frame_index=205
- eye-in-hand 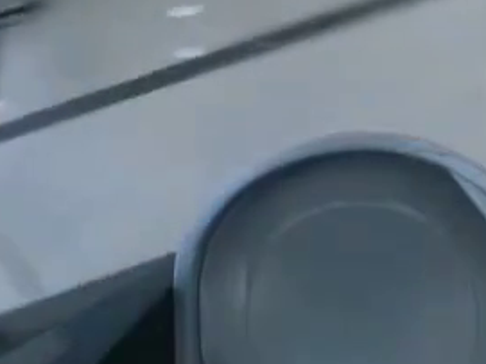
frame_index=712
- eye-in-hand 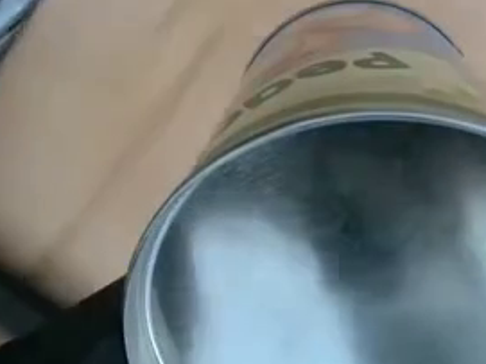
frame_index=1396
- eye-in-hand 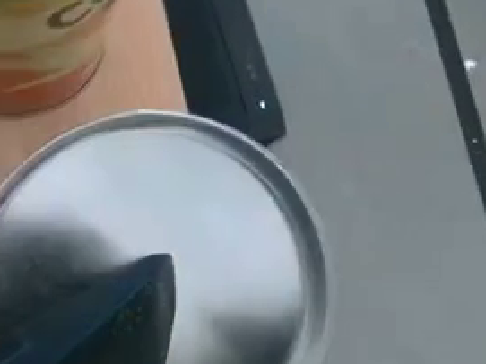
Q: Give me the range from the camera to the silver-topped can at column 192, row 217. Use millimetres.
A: Approx. 121 millimetres
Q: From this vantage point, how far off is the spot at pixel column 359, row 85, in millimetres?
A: Approx. 1405 millimetres
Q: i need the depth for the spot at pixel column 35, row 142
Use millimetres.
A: Approx. 204 millimetres
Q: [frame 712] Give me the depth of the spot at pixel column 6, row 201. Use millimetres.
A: Approx. 253 millimetres
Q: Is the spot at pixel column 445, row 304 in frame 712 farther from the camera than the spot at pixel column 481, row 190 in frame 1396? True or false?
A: False
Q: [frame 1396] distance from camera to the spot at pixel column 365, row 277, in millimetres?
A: Approx. 1306 millimetres
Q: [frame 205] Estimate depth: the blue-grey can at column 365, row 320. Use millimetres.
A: Approx. 96 millimetres
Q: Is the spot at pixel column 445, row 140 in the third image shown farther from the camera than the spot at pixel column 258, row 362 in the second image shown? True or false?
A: True
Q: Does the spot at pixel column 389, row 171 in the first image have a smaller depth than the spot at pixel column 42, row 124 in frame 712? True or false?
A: True
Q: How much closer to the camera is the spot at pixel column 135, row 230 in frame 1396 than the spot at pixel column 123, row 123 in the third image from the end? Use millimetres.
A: 1608 millimetres
